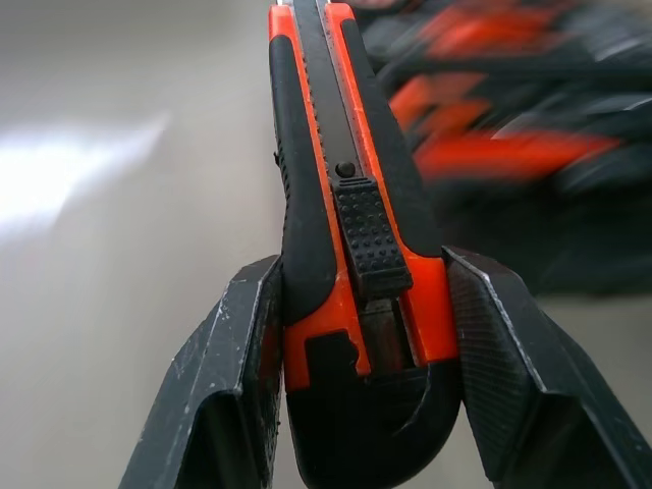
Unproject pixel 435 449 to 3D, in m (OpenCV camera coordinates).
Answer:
(0.022, 0.041, 0.079)

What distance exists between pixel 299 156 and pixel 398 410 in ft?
0.228

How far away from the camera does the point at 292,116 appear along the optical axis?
0.121m

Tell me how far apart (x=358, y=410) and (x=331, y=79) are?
0.328 ft

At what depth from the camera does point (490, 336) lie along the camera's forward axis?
7.0cm

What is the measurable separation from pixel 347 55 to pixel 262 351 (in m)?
0.108

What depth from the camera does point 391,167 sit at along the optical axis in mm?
110

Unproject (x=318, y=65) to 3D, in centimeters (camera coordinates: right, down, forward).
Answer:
(-0.2, -6.0, 13.4)

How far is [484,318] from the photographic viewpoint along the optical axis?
73mm

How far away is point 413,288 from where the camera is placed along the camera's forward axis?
0.297ft

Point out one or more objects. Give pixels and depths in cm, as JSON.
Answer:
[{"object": "utility knife", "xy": [346, 234], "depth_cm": 9.5}]

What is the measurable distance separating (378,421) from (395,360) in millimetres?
13

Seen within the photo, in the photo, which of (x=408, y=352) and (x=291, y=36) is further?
(x=291, y=36)

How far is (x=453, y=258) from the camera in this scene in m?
0.089

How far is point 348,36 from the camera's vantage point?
0.141 meters

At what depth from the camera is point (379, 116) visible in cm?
12.0

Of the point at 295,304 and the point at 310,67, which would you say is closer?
the point at 295,304

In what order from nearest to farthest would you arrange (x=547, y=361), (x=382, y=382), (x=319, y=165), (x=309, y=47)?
(x=547, y=361)
(x=382, y=382)
(x=319, y=165)
(x=309, y=47)
